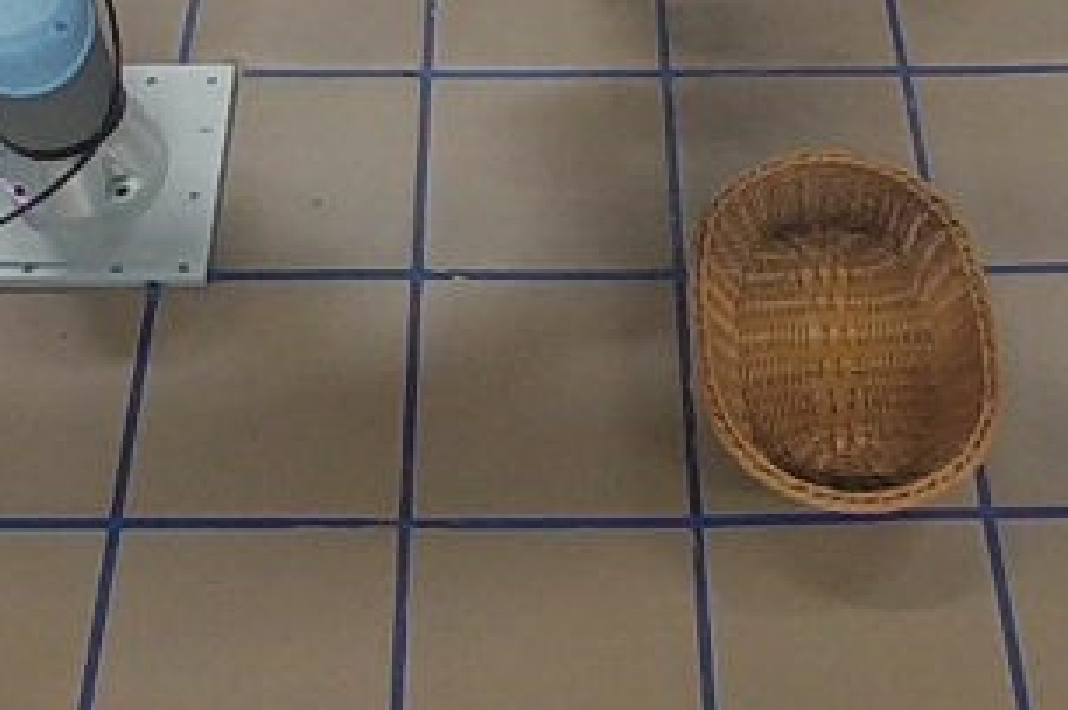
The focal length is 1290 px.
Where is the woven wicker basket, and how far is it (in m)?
(849, 306), 1.139 m
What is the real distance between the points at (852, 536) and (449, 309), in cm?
39.9
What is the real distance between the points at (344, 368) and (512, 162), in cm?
26.7
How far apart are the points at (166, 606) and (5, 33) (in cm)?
47.1
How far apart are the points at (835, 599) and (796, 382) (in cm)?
18.8
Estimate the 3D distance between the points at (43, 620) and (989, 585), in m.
0.752
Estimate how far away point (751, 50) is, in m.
1.310
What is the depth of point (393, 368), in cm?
113.1
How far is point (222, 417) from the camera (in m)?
1.113
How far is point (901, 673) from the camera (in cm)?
99.7
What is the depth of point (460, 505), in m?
1.069
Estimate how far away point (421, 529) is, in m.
1.056
